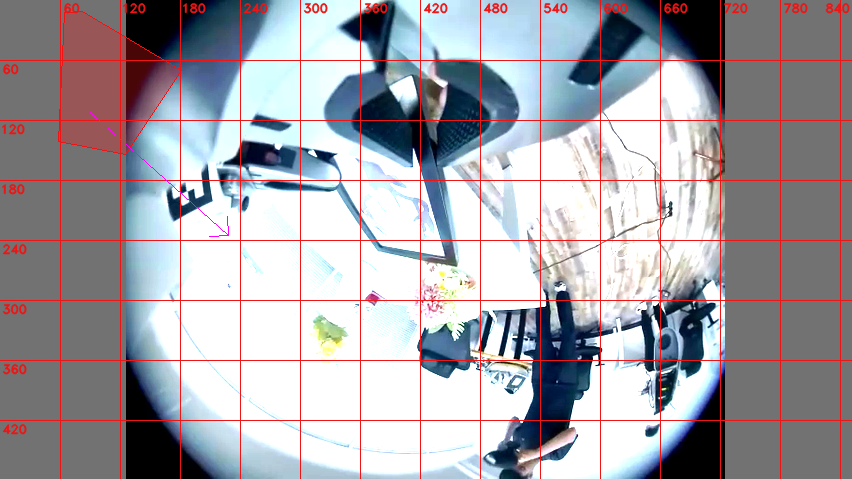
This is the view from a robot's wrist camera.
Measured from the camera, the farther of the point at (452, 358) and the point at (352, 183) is the point at (452, 358).
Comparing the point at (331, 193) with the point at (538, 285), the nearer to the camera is the point at (538, 285).
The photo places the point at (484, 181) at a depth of 81.3 centimetres.
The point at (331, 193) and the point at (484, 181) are 83.3 centimetres apart.
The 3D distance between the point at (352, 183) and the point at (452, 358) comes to 136.0 centimetres.
